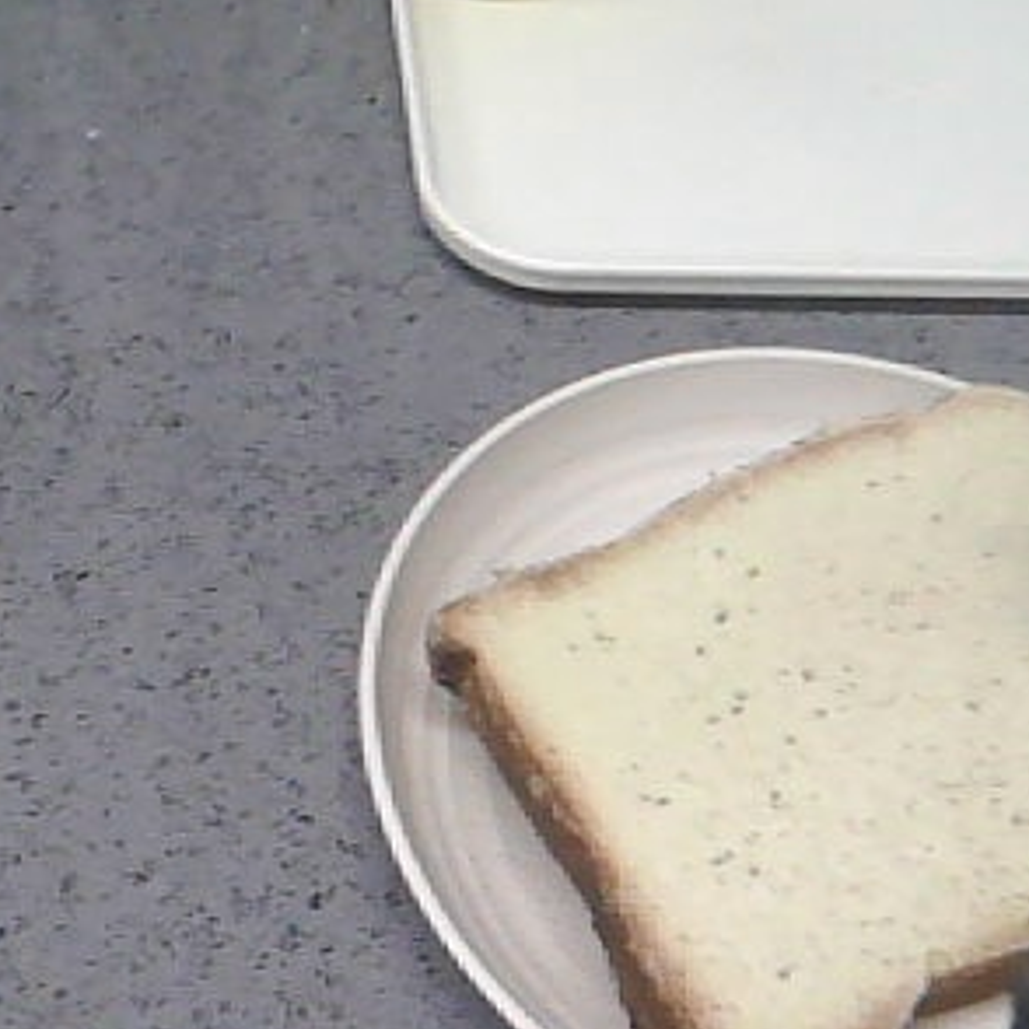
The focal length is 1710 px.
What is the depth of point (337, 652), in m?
0.360
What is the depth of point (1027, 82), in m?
0.512
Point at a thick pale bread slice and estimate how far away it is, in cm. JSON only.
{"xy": [901, 722], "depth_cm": 31.0}
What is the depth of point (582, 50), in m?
0.487
